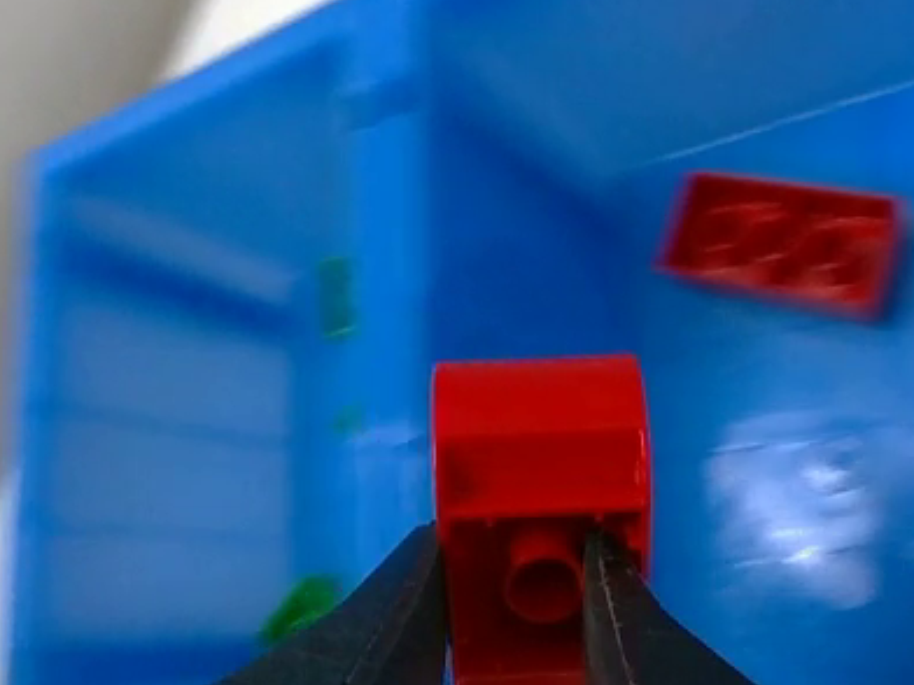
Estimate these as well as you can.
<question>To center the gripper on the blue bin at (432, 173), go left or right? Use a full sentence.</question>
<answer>Relative to the gripper, the blue bin at (432, 173) is on the left.</answer>
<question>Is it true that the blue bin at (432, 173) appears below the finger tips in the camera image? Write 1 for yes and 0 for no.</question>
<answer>0.</answer>
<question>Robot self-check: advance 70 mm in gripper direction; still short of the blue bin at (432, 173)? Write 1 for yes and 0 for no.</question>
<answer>1</answer>
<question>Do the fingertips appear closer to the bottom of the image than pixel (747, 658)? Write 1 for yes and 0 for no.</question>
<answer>0.</answer>
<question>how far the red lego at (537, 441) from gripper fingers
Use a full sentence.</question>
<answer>From the fingertips, the distance to the red lego at (537, 441) comes to 25 mm.</answer>
